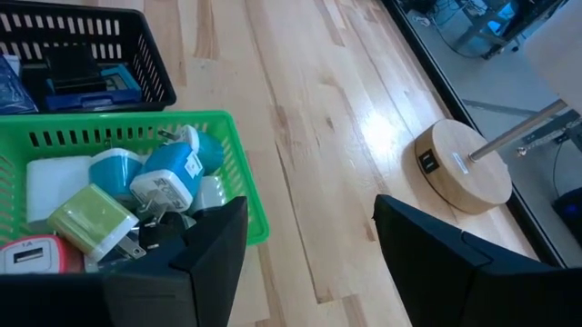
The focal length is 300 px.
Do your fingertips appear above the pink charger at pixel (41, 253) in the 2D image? yes
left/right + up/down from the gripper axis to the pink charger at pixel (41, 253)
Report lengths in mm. left 138, down 42
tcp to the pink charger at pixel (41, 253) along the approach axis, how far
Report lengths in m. 0.028
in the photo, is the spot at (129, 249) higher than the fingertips no
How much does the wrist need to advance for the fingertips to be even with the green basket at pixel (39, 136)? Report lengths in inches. 3.4
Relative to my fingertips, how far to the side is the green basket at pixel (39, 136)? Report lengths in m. left 0.173
